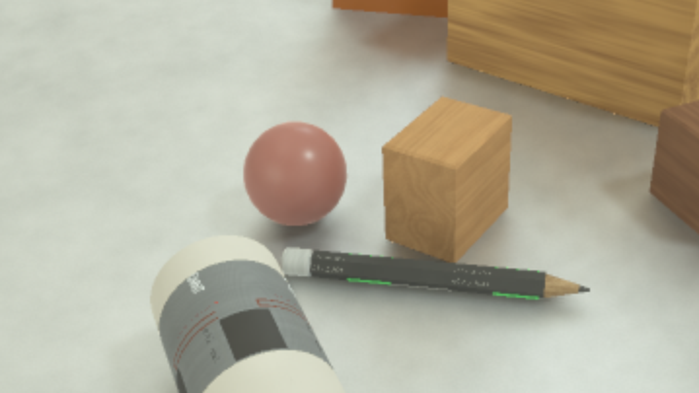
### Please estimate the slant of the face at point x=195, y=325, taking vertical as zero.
53°.

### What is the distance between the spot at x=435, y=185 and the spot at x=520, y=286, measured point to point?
4.9 cm.

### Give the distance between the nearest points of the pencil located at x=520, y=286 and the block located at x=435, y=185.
0.8 cm.

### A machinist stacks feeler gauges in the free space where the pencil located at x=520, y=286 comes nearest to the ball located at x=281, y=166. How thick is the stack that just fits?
1.4 cm.

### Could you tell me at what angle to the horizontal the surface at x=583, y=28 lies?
90°.

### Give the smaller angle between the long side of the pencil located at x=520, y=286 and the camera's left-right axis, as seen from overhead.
12°.

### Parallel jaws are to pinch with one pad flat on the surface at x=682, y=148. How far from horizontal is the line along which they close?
0°.

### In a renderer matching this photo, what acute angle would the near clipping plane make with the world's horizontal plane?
55°.

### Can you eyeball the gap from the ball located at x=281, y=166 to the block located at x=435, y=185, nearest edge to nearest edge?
2.0 cm.

